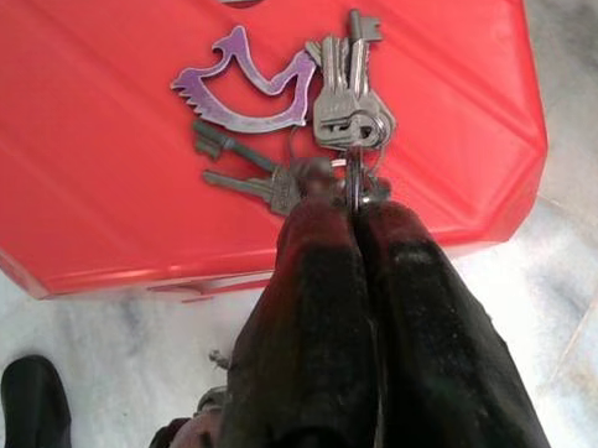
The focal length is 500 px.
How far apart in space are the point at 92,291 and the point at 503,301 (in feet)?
1.83

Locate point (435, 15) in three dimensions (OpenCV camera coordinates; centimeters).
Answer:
(6.5, -9.9, 22.8)

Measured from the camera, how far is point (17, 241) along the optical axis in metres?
0.23

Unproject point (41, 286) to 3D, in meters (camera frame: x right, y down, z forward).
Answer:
(-0.114, 0.027, 0.230)

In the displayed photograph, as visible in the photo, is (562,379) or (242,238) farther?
(562,379)

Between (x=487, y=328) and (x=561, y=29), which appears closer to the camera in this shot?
(x=487, y=328)

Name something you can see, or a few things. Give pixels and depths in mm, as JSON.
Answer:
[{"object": "red stool", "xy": [83, 86], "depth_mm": 232}]

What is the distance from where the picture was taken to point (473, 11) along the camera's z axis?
0.746 feet

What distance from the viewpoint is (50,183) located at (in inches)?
9.06

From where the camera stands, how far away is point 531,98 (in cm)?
22.6

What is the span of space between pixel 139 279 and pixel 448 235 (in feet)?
0.46

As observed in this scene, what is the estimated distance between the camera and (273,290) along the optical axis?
0.07 meters

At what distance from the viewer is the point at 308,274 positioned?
6.4 cm

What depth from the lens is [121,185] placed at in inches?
8.97

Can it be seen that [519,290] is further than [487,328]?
Yes

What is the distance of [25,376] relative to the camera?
0.64 meters

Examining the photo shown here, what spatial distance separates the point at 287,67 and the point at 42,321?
579mm

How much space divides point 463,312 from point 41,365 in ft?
2.29
